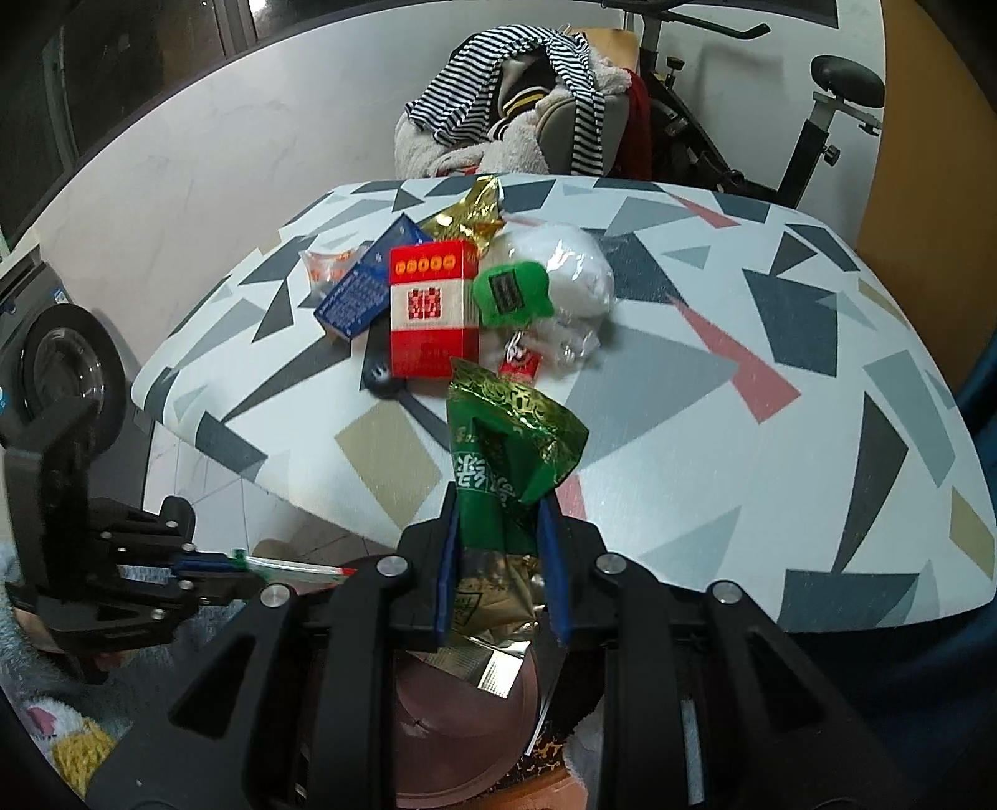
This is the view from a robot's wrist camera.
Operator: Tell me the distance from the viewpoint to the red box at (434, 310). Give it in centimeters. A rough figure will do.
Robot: It's about 23 centimeters away.
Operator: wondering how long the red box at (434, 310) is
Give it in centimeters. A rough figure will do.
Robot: It's 9 centimeters long.
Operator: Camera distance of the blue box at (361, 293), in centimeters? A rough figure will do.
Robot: Close to 26 centimeters.
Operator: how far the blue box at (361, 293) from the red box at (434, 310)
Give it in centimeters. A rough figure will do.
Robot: ~7 centimeters
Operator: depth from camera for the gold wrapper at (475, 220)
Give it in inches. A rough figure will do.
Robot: The gold wrapper at (475, 220) sits about 10 inches away.
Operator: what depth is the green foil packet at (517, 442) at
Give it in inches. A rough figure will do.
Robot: That's 4 inches.
